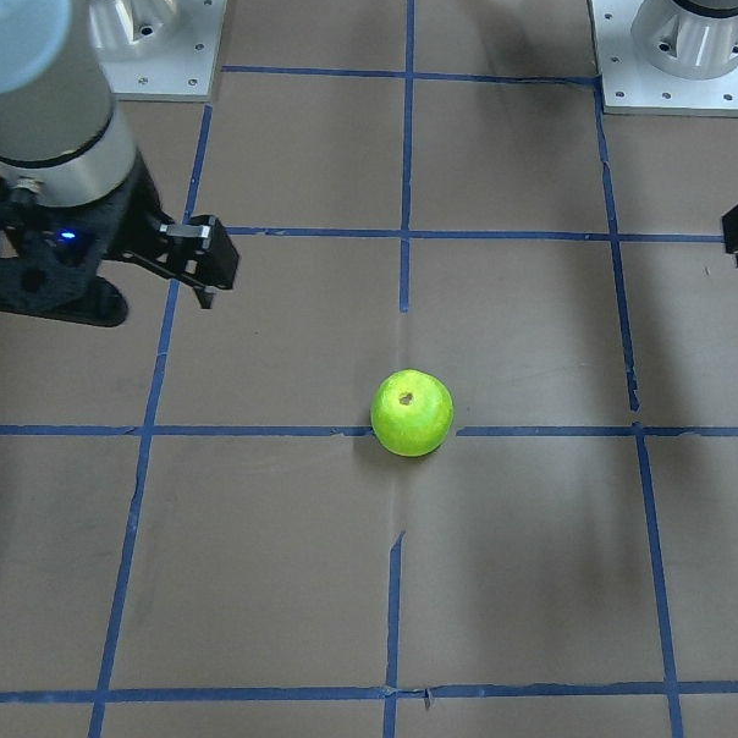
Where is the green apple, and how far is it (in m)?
(412, 412), 0.791 m
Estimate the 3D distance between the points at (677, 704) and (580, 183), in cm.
56.9
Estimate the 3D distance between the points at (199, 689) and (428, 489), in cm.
26.2
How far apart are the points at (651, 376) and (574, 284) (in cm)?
13.4
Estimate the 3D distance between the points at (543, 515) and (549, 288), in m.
0.254
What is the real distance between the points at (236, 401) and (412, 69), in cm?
49.5
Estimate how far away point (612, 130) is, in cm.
106.7
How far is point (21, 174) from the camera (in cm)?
46.0
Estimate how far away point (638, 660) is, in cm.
75.8
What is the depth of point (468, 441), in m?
0.853
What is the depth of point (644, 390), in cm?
88.8
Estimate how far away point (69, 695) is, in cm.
71.9
